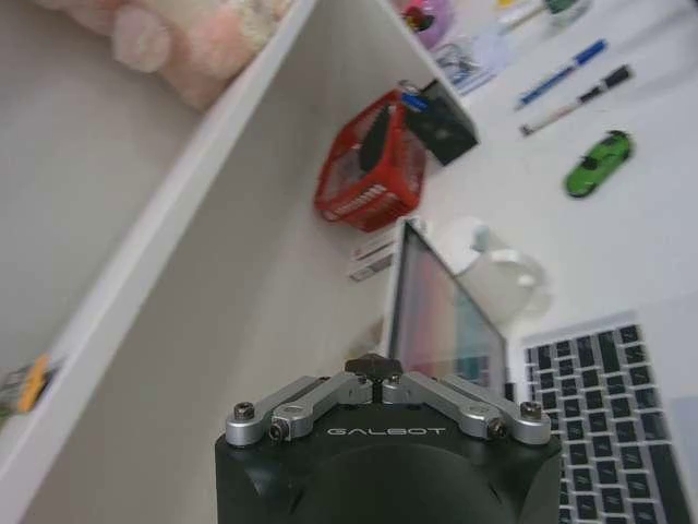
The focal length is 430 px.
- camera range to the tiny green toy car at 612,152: 47 cm
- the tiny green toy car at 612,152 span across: 3 cm
